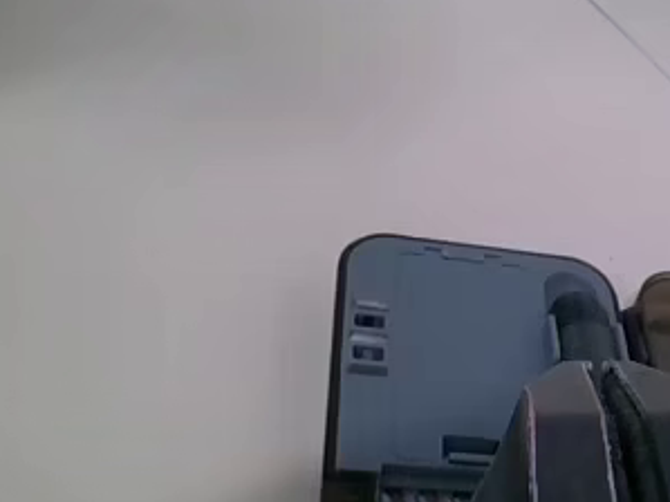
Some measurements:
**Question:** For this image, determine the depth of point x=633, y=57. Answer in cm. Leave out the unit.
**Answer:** 38.6

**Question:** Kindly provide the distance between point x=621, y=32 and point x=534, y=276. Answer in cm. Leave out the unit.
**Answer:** 19.9

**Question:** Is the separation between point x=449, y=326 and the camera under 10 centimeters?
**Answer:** no

